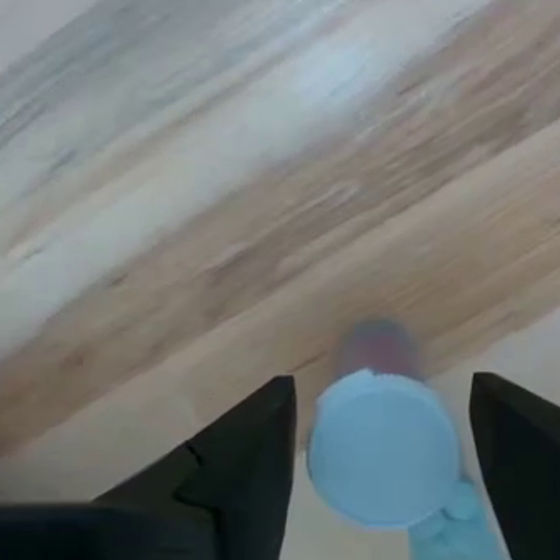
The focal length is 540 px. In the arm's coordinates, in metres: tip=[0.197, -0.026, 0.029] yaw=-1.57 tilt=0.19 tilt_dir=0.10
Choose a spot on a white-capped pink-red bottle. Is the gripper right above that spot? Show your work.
White-capped pink-red bottle: pixel (379, 450)
Where the gripper would land: (383, 399)
Offset right in the image ≈ -0.002 m
Offset up in the image ≈ -0.002 m
Image right, in the arm's axes = (cos(yaw), sin(yaw)) = (cos(-1.57), sin(-1.57)) = (0.001, -1.000)
Image up, in the arm's axes = (-sin(yaw), cos(yaw)) = (1.000, 0.001)
Move = offset right × image right + offset up × image up = -0.002 × (0.001, -1.000) + (-0.002) × (1.000, 0.001) = (-0.002, 0.002) m
New position = tip + move = (0.197, -0.026) + (-0.002, 0.002) = (0.195, -0.024) m
Distance to move = √((-0.002)² + 0.002²) = 0.003 m
Lined up (within 0.02 m)? 0.003 < 0.02, so yes
